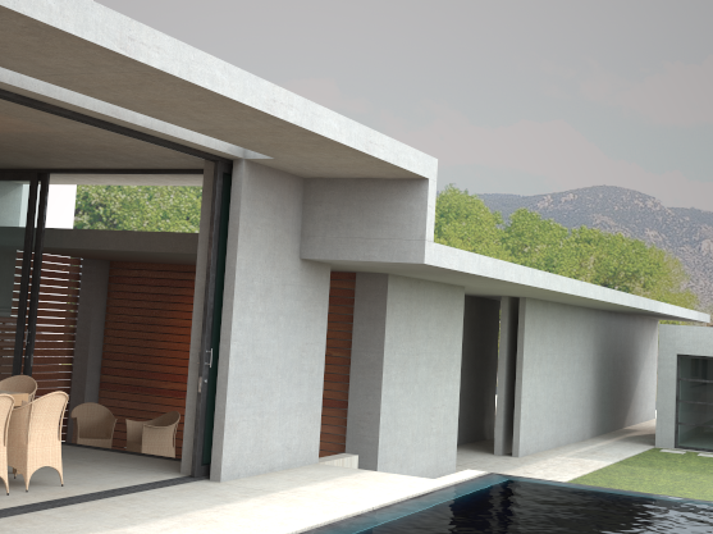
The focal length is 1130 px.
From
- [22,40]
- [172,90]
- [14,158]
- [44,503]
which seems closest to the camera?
[22,40]

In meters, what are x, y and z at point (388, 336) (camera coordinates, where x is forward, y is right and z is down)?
(15.40, 0.42, 0.92)

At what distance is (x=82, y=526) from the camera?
862 centimetres

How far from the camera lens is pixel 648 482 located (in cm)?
1954

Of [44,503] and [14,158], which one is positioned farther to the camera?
[14,158]

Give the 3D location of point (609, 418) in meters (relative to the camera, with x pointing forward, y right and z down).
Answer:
(29.46, 6.37, 3.79)

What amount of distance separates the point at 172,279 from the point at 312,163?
6.08 metres

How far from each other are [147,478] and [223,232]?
8.44 feet

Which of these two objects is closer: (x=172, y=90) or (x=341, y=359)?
(x=172, y=90)

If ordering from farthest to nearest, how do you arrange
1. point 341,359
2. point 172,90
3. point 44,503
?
point 341,359, point 44,503, point 172,90

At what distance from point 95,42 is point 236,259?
4945mm

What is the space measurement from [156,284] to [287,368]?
5118 mm

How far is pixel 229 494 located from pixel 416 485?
2.42 meters

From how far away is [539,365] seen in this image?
74.9ft

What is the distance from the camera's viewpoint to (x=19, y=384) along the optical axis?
38.3 feet

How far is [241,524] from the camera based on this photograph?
30.4ft

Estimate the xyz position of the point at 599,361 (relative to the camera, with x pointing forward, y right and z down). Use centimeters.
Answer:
(2813, 586, 227)

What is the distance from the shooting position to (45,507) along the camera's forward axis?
30.1ft

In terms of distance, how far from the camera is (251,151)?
11522 mm

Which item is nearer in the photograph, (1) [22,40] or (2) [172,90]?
(1) [22,40]

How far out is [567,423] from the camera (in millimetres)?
25201

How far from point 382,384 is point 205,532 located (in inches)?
261

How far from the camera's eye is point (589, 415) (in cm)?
2722
